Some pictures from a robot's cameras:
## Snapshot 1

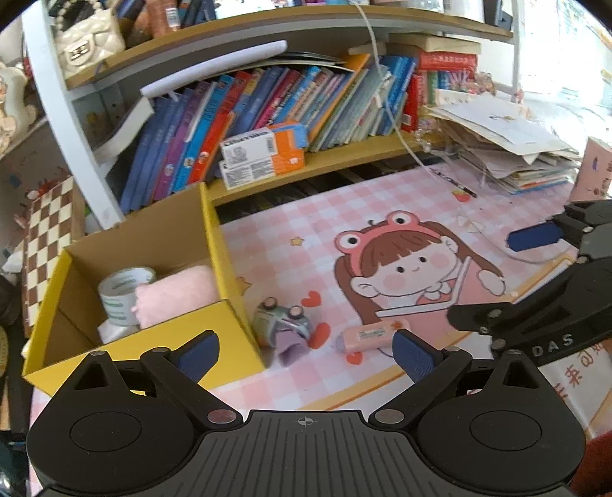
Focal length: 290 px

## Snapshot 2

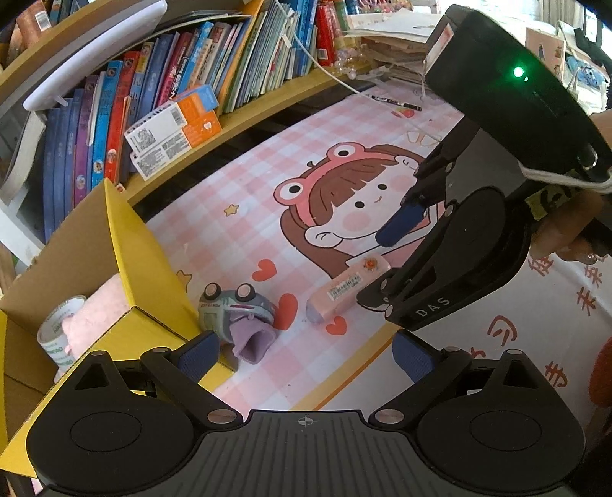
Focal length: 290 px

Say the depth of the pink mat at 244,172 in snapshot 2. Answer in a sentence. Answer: The pink mat at 244,172 in snapshot 2 lies at roughly 375 mm from the camera.
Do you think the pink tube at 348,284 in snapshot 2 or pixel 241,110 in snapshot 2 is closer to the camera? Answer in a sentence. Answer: Between pixel 241,110 in snapshot 2 and the pink tube at 348,284 in snapshot 2, the nearer to the camera turns out to be the pink tube at 348,284 in snapshot 2.
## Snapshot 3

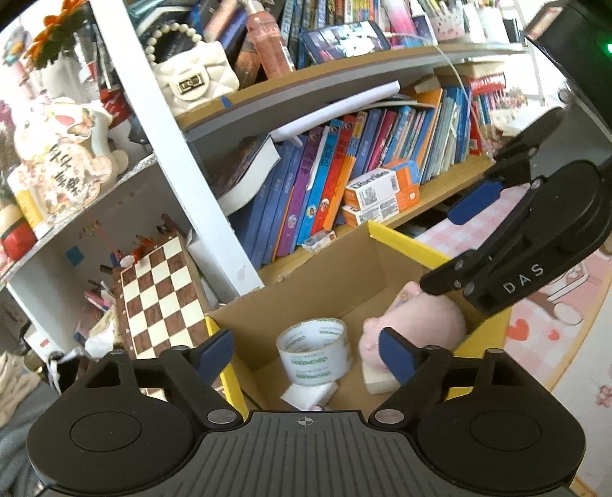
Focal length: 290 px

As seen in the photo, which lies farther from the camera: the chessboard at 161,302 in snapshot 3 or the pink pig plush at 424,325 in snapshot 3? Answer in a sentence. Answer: Depth comparison of the chessboard at 161,302 in snapshot 3 and the pink pig plush at 424,325 in snapshot 3: the farther is the chessboard.
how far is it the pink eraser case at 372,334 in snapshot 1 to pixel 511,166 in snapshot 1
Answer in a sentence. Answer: The distance separating the pink eraser case at 372,334 in snapshot 1 and pixel 511,166 in snapshot 1 is roughly 410 mm.
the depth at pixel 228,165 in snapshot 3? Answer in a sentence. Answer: The camera is separated from pixel 228,165 in snapshot 3 by 512 mm.
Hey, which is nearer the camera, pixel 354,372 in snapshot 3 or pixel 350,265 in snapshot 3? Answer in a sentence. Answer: Between pixel 350,265 in snapshot 3 and pixel 354,372 in snapshot 3, the nearer to the camera turns out to be pixel 354,372 in snapshot 3.
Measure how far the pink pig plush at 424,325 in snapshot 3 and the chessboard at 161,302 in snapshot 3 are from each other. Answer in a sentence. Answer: The estimated distance from the chessboard at 161,302 in snapshot 3 to the pink pig plush at 424,325 in snapshot 3 is 343 mm.
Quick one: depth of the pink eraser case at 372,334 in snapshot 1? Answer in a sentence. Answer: The distance between the lens and the pink eraser case at 372,334 in snapshot 1 is 269 mm.
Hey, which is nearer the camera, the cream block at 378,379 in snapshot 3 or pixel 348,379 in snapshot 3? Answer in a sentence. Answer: The nearer to the camera, of the cream block at 378,379 in snapshot 3 and pixel 348,379 in snapshot 3, is the cream block at 378,379 in snapshot 3.
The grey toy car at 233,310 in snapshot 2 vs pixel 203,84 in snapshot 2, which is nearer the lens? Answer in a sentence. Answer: Between the grey toy car at 233,310 in snapshot 2 and pixel 203,84 in snapshot 2, the one more in the foreground is the grey toy car at 233,310 in snapshot 2.
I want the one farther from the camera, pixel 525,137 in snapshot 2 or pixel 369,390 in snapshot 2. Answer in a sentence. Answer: Between pixel 525,137 in snapshot 2 and pixel 369,390 in snapshot 2, the one lying at greater depth is pixel 369,390 in snapshot 2.
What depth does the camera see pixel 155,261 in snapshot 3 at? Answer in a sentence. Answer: The camera's distance to pixel 155,261 in snapshot 3 comes out to 407 mm.
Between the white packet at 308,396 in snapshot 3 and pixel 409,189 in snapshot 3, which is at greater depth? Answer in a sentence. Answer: Seen from the camera, of the white packet at 308,396 in snapshot 3 and pixel 409,189 in snapshot 3 the further one is pixel 409,189 in snapshot 3.
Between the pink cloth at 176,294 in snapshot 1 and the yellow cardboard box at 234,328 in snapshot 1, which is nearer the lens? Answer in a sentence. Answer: Between the yellow cardboard box at 234,328 in snapshot 1 and the pink cloth at 176,294 in snapshot 1, the one that comes first in depth is the yellow cardboard box.
